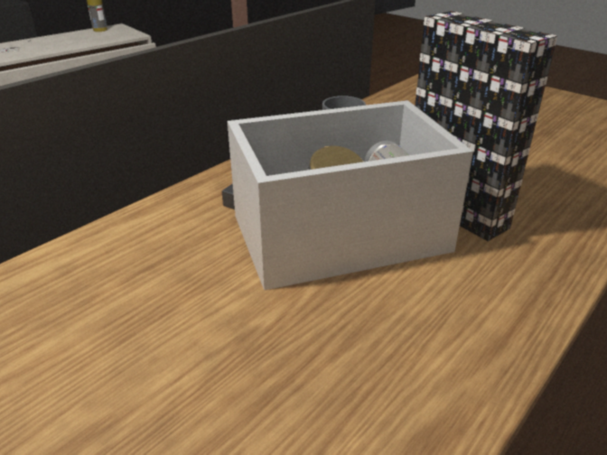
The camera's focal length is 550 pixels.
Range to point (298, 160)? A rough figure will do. 35 in
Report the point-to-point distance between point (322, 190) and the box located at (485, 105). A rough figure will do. 11 in
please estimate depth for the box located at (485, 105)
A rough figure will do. 31 in
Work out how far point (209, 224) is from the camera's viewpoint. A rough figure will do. 36 in
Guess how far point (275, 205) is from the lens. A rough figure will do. 28 in
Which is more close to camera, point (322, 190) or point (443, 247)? Point (322, 190)
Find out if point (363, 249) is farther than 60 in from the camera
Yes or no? No
